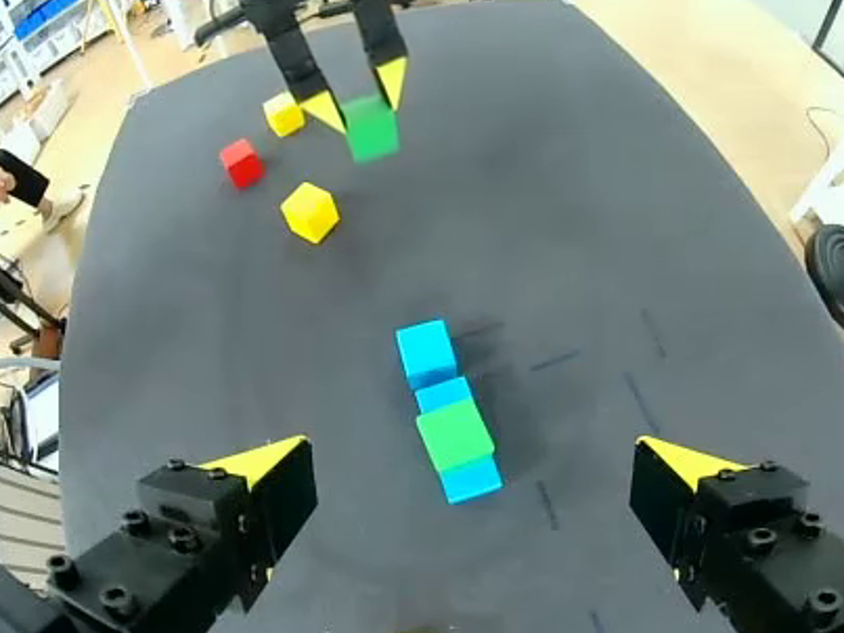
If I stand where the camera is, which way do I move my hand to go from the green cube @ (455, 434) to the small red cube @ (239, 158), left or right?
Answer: left
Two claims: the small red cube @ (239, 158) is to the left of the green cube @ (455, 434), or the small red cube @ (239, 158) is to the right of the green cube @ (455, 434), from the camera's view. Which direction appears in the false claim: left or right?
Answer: right
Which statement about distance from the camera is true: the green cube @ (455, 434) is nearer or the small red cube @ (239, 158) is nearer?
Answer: the green cube is nearer
